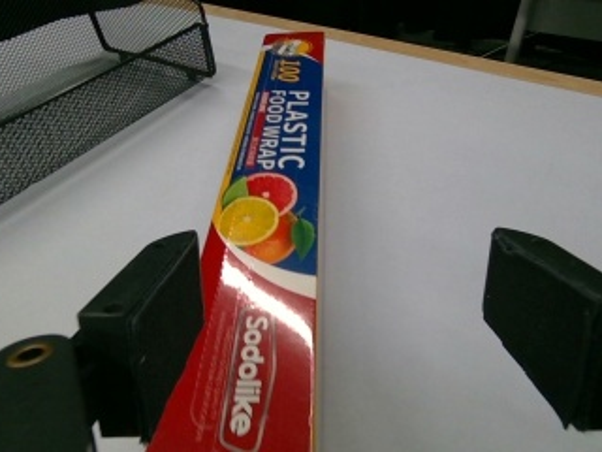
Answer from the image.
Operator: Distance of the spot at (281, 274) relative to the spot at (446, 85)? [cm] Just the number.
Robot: 29.6
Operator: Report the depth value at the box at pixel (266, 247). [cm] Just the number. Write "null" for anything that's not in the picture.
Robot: 18.0
